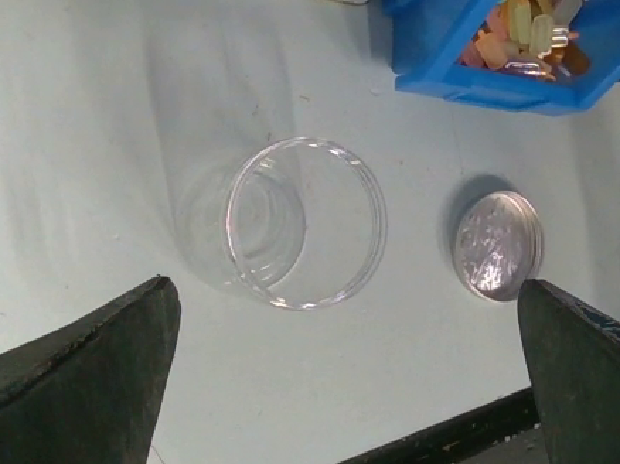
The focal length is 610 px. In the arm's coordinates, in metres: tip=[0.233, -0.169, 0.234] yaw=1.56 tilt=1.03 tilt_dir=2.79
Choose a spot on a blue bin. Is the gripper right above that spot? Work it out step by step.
Blue bin: at (438, 4)
Spot straight below the gripper: (151, 273)
Error right in the picture: about 0.155 m
Error up in the picture: about 0.165 m
Picture right, in the arm's axes = (cos(yaw), sin(yaw)) = (cos(1.56), sin(1.56)) = (0.011, 1.000)
Picture up, in the arm's axes = (-sin(yaw), cos(yaw)) = (-1.000, 0.011)
Move = error right * picture right + error up * picture up = 0.155 * (0.011, 1.000) + 0.165 * (-1.000, 0.011) = (-0.163, 0.157) m
New position = tip + move = (0.233, -0.169) + (-0.163, 0.157) = (0.070, -0.012) m
Distance to move = sqrt((-0.163)^2 + 0.157^2) = 0.226 m
Lined up (within 0.02 m)? 0.226 >= 0.02, so no
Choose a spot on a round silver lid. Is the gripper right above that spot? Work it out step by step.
Round silver lid: at (500, 234)
Spot straight below the gripper: (151, 273)
Error right in the picture: about 0.265 m
Error up in the picture: about 0.027 m
Picture right, in the arm's axes = (cos(yaw), sin(yaw)) = (cos(1.56), sin(1.56)) = (0.011, 1.000)
Picture up, in the arm's axes = (-sin(yaw), cos(yaw)) = (-1.000, 0.011)
Move = error right * picture right + error up * picture up = 0.265 * (0.011, 1.000) + 0.027 * (-1.000, 0.011) = (-0.024, 0.265) m
New position = tip + move = (0.233, -0.169) + (-0.024, 0.265) = (0.209, 0.096) m
Distance to move = sqrt((-0.024)^2 + 0.265^2) = 0.266 m
Lined up (within 0.02 m)? 0.266 >= 0.02, so no
